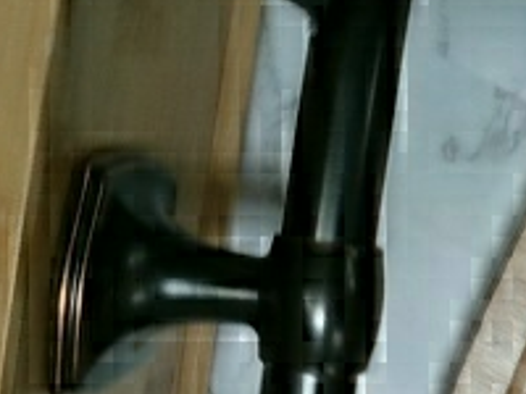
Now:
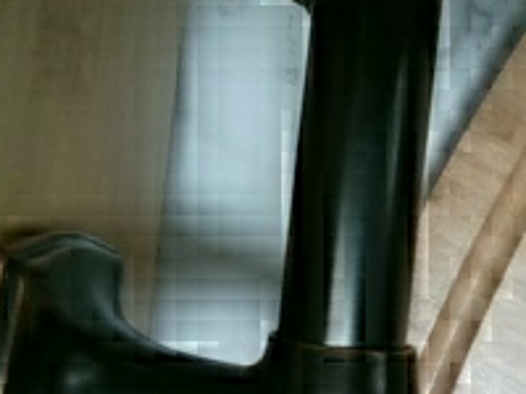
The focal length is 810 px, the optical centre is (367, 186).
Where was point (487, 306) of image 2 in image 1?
out of view
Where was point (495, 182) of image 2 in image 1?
out of view
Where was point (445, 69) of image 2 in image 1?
out of view
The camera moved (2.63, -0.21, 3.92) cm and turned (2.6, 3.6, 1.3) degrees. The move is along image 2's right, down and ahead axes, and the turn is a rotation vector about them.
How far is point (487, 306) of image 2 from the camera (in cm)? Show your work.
Same point in image 1: out of view, so can't triangulate
Depth ≈ 20.0 cm
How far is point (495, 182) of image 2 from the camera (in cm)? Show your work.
Same point in image 1: out of view, so can't triangulate
Depth ≈ 20.1 cm
